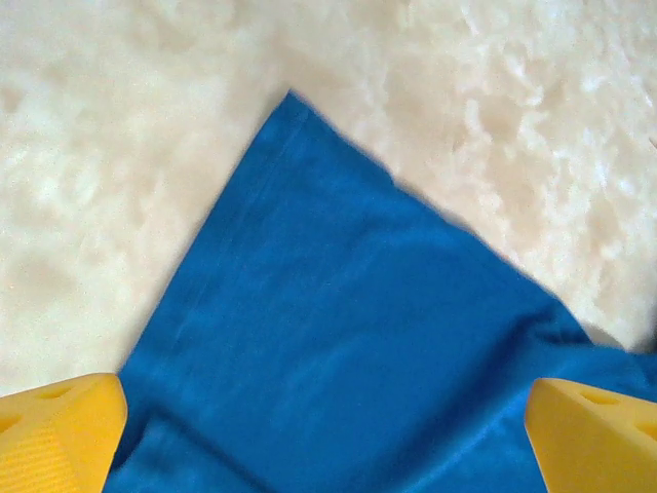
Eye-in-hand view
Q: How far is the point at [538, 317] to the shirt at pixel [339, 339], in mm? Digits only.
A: 161
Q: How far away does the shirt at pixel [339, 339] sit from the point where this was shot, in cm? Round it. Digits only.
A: 25
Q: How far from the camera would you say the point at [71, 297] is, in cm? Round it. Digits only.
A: 20
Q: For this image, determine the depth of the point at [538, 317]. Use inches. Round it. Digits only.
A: 12
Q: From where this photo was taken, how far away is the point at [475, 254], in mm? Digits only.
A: 278
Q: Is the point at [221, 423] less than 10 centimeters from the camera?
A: Nope
